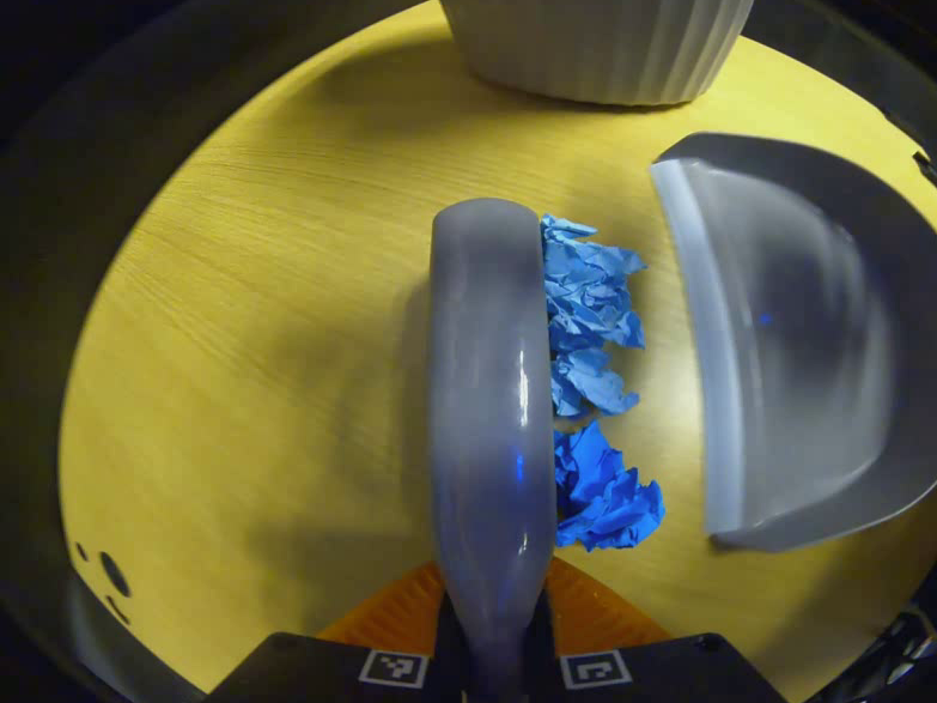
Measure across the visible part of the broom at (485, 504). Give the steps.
Actual size ≈ 3.6 cm
Edges: (432, 505), (554, 503)
Size in pixels = √((554 − 432)² + (505 − 503)²) = 122 px
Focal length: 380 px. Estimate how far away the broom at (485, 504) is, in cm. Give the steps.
Depth = focal length × actual size ÷ size in pixels = 380 × 3.6 ÷ 122 = 11.2 cm
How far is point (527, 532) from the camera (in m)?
0.102
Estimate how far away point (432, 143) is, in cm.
16.7
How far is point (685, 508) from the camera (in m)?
0.152
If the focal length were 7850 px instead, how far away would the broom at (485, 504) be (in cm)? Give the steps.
Depth = focal length × actual size ÷ size in pixels = 7850 × 3.6 ÷ 122 = 231.6 cm
